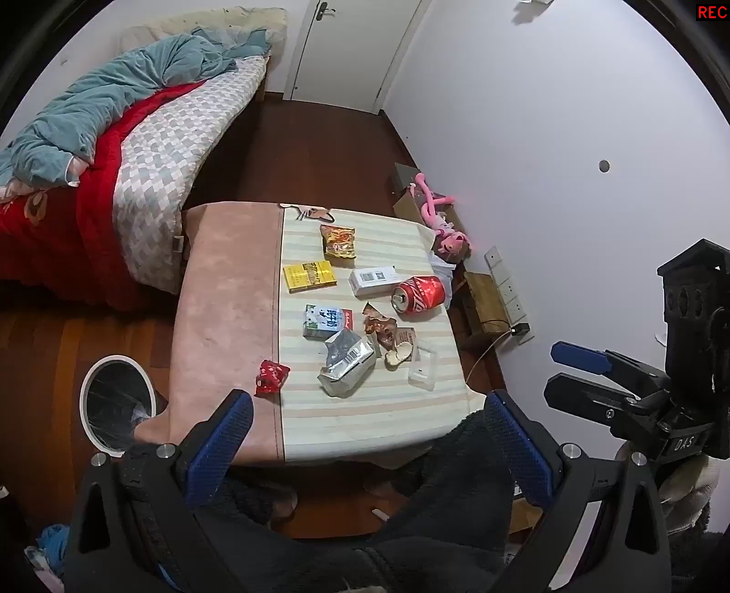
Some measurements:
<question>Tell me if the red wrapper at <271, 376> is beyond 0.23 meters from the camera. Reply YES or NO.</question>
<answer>YES</answer>
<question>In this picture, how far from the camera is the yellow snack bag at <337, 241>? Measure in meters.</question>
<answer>0.606 meters</answer>
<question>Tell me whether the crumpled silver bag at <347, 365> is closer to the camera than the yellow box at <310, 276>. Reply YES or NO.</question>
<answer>YES</answer>
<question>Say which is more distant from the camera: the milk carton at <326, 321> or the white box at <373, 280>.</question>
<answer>the white box</answer>
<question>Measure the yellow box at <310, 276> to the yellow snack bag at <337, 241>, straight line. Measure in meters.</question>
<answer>0.114 meters</answer>
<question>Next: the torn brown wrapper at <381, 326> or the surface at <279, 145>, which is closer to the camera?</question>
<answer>the torn brown wrapper at <381, 326></answer>
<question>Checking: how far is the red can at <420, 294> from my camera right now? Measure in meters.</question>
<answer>0.560 meters</answer>
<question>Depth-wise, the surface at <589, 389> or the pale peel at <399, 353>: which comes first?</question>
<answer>the surface at <589, 389></answer>
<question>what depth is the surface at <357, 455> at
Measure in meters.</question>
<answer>0.435 meters</answer>
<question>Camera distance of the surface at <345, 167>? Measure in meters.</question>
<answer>1.565 meters</answer>
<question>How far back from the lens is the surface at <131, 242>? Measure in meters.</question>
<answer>0.534 meters</answer>
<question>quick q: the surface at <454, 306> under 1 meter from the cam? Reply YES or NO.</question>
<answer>NO</answer>
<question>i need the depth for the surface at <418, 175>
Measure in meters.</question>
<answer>1.319 meters</answer>
